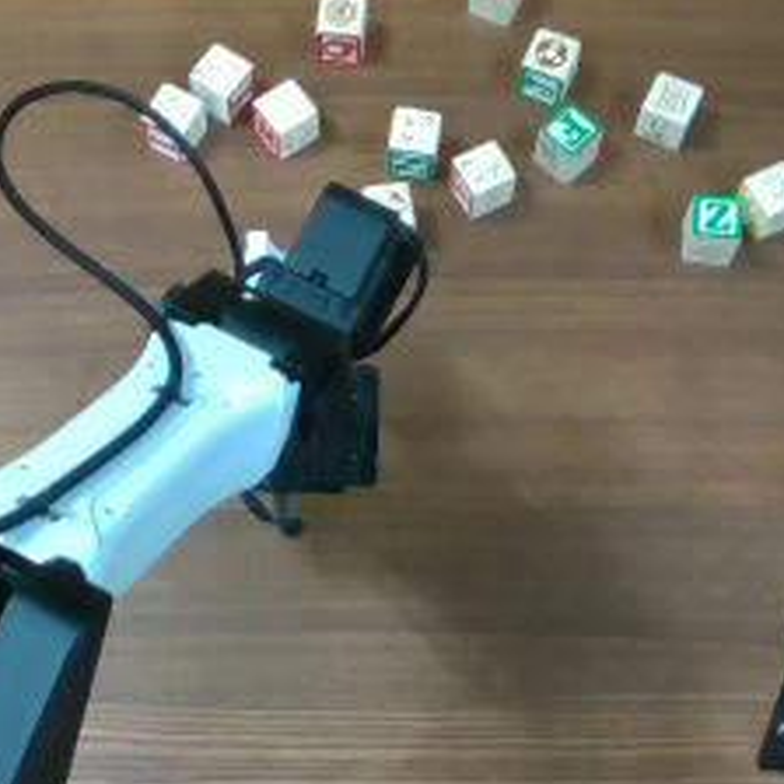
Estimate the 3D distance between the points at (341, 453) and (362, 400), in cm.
3.0
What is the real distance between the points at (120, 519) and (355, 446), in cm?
32.0
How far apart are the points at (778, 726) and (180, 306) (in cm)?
33.3
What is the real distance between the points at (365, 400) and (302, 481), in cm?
5.5
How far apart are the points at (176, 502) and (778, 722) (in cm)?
31.7
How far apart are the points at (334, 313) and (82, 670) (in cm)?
28.0
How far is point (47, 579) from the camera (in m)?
0.51
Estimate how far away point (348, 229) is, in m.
0.73
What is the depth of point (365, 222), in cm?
73.0
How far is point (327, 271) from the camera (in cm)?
73.0
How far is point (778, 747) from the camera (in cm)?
72.5
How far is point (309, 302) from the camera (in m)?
0.73
